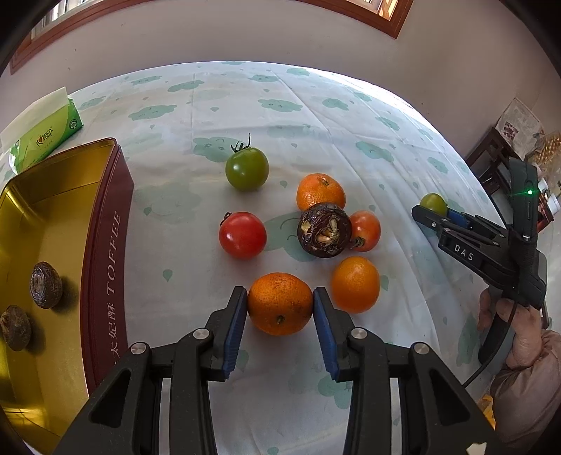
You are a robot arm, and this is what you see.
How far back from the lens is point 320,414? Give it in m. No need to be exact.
0.10 metres

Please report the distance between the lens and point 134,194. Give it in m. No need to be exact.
0.16 metres

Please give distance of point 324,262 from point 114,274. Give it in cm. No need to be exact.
15 centimetres

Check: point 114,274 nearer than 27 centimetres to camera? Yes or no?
yes

